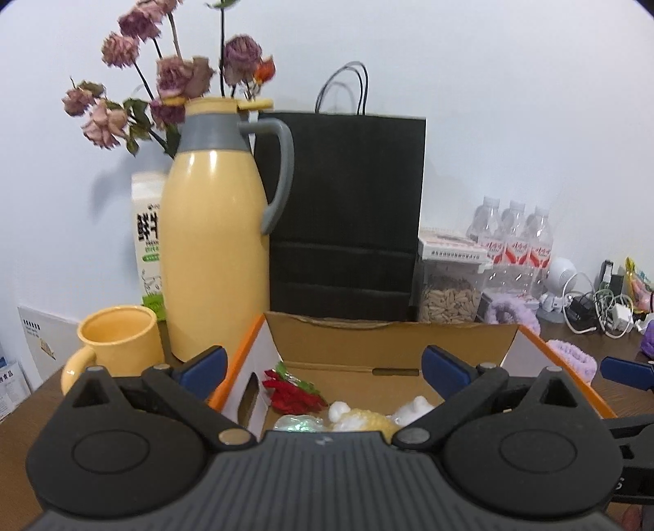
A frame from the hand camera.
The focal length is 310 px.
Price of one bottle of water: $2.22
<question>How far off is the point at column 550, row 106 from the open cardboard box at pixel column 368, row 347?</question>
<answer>roughly 24.2in</answer>
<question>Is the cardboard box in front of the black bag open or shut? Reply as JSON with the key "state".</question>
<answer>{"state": "open"}</answer>
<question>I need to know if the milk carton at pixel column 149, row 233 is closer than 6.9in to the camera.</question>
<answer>no</answer>
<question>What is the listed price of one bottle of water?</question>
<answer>$2.22</answer>
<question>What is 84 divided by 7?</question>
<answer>12</answer>
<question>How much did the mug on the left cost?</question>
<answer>The photo can't tell me that.</answer>
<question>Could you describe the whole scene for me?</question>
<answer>A cluttered brown table stands against a pale wall, with a yellow jug, a matching mug, dusky pink flowers, a black paper bag and some clear bottles on it. Nearer the camera is a cardboard box holding a few small items, including something red and green. Dark gripper parts with blue tips fill the bottom of the view.</answer>
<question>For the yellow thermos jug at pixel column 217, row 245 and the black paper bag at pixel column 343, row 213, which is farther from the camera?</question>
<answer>the black paper bag</answer>
